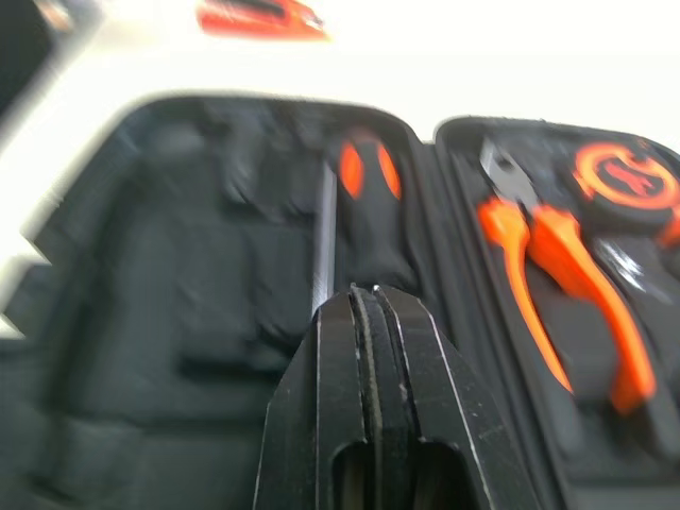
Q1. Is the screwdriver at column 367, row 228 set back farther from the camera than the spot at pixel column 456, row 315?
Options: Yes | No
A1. Yes

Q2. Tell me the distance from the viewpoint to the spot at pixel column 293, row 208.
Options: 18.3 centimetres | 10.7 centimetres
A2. 18.3 centimetres

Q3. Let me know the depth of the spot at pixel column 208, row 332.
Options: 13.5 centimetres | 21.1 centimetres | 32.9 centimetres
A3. 13.5 centimetres

